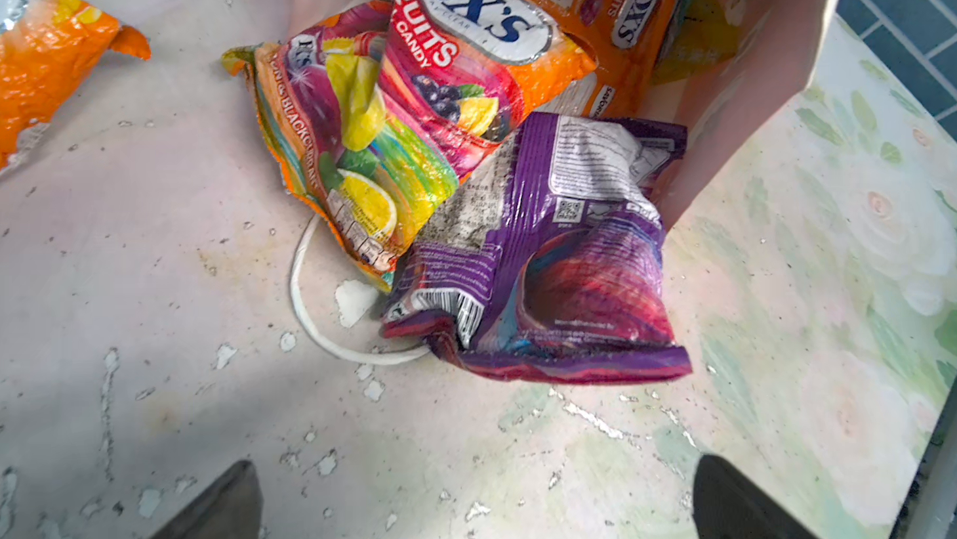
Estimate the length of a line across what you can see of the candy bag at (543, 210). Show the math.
Physical size ~ 10.9 cm
Edge pixels: (535, 380), (549, 113)
Size in pixels = sqrt((549 - 535)**2 + (380 - 113)**2) = 267 px
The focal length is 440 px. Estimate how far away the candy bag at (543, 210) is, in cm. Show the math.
Distance = focal length * physical size / size in pixels = 440 * 10.9 / 267 = 18.0 cm
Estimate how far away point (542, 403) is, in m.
0.21
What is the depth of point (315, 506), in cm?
16.6
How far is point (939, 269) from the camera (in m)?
0.37
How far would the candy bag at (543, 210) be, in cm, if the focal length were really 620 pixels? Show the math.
Distance = focal length * physical size / size in pixels = 620 * 10.9 / 267 = 25.3 cm
